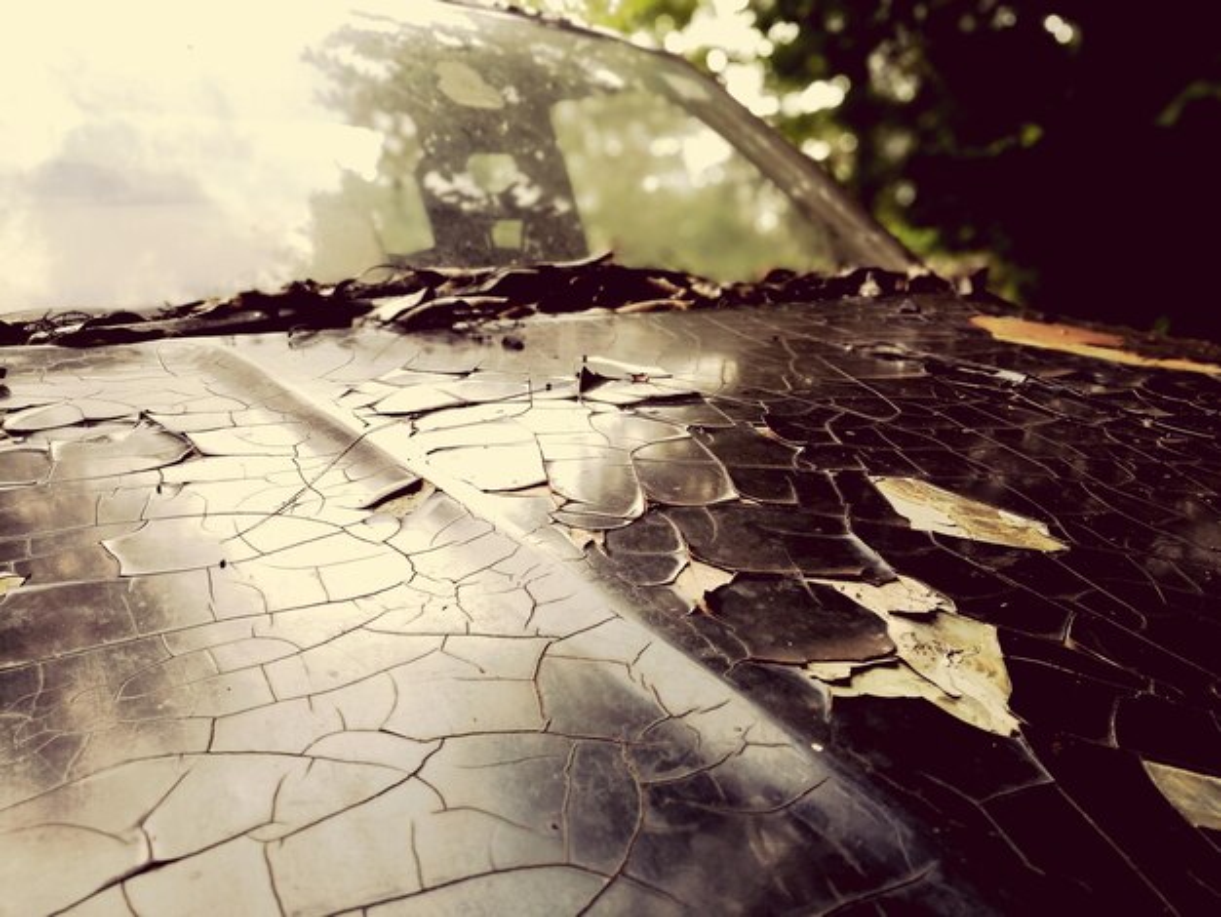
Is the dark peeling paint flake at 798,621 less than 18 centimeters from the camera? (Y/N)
N.
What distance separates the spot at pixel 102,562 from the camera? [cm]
27.3
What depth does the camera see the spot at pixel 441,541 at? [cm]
29.3
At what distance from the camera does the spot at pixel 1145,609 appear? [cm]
28.5
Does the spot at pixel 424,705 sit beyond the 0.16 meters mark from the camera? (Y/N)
Y.
